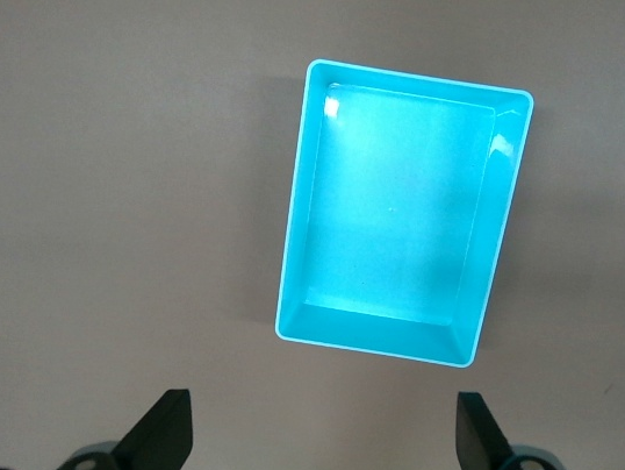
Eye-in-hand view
Prompt: up or down in the picture so the gripper points at the blue bin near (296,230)
Response: Up.

Prompt: Where along the depth axis is the blue bin, counting from the camera? (in centimetres)
Response: 55.6 cm.

Prompt: Must the end effector translate rightward to align with the blue bin?
Response: Nope.

